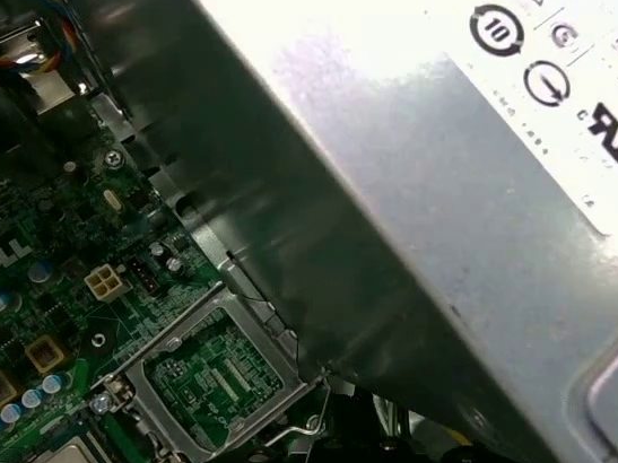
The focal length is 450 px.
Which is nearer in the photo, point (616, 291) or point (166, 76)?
point (616, 291)

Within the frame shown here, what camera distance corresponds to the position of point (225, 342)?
0.175 m

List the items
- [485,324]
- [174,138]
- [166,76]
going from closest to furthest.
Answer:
[485,324] < [166,76] < [174,138]

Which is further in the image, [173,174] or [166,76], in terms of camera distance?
[173,174]

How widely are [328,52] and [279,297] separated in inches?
4.27

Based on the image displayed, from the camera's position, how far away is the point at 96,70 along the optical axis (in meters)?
0.164

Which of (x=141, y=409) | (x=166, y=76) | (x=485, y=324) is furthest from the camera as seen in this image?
(x=141, y=409)

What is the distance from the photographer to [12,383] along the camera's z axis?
154mm

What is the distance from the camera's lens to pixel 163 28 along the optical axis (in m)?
0.062

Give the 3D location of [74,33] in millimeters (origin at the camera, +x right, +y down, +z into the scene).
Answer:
(-67, -56, 129)

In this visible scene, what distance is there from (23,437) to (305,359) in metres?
0.102

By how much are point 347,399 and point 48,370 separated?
10.5 centimetres

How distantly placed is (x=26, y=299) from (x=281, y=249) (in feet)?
0.419

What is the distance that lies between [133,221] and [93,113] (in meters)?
0.046

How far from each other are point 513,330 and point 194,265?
15.2 centimetres

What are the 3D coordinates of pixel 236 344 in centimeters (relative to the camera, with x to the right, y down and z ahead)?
(-2.8, 4.4, 17.5)

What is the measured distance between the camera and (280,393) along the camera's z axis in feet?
0.568

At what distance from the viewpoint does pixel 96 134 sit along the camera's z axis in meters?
0.185

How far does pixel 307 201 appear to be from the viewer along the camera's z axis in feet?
0.183

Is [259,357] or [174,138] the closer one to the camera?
[174,138]

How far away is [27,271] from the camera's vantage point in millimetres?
170

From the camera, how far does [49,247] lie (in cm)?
17.3

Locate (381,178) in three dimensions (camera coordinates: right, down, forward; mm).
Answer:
(7, -5, 44)
